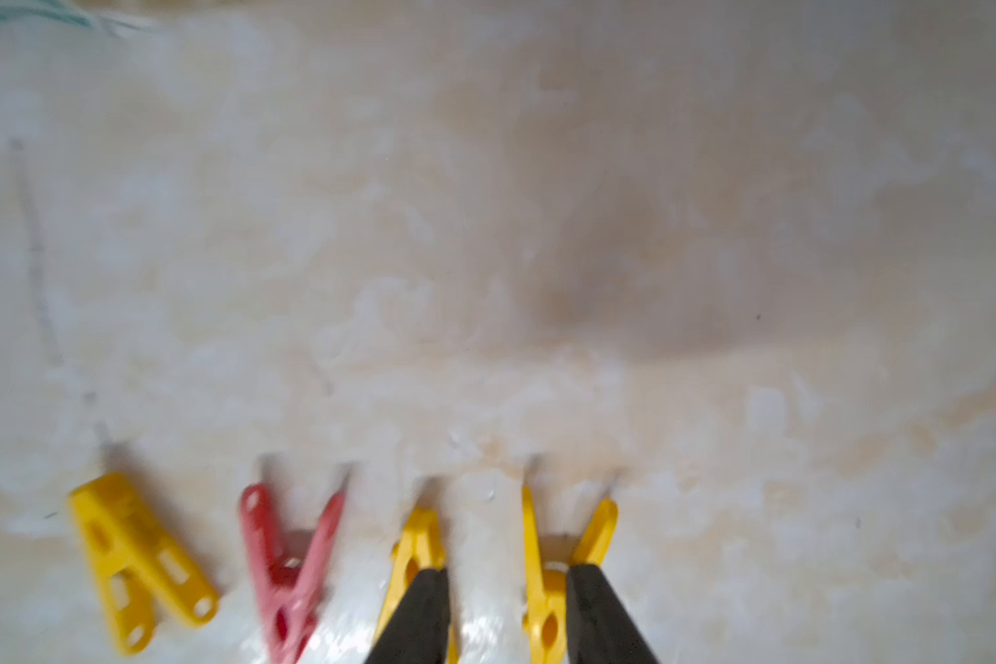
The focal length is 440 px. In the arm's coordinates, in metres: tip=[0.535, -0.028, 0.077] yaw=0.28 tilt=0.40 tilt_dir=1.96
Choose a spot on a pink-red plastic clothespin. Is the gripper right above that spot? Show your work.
Pink-red plastic clothespin: pixel (286, 585)
Spot straight below the gripper: (509, 510)
Gap right in the image ≈ -0.071 m
Gap up in the image ≈ -0.023 m
Image right, in the arm's axes = (cos(yaw), sin(yaw)) = (cos(0.28), sin(0.28)) = (0.961, 0.276)
Image up, in the arm's axes = (-sin(yaw), cos(yaw)) = (-0.276, 0.961)
Move = gap right × image right + gap up × image up = -0.071 × (0.961, 0.276) + (-0.023) × (-0.276, 0.961) = (-0.062, -0.042) m
Target = tip + move = (0.535, -0.028) + (-0.062, -0.042) = (0.473, -0.070) m
Distance to move = √((-0.062)² + (-0.042)²) = 0.075 m
Lined up (within 0.02 m)? 0.075 ≥ 0.02, so no
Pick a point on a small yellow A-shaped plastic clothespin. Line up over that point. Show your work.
Small yellow A-shaped plastic clothespin: pixel (138, 561)
Spot straight below the gripper: (509, 510)
Gap right in the image ≈ -0.118 m
Gap up in the image ≈ -0.016 m
Image right, in the arm's axes = (cos(yaw), sin(yaw)) = (cos(0.28), sin(0.28)) = (0.961, 0.276)
Image up, in the arm's axes = (-sin(yaw), cos(yaw)) = (-0.276, 0.961)
Move = gap right × image right + gap up × image up = -0.118 × (0.961, 0.276) + (-0.016) × (-0.276, 0.961) = (-0.109, -0.048) m
Target = tip + move = (0.535, -0.028) + (-0.109, -0.048) = (0.426, -0.076) m
Distance to move = √((-0.109)² + (-0.048)²) = 0.119 m
Lined up already (within 0.02 m)? 0.119 ≥ 0.02, so no
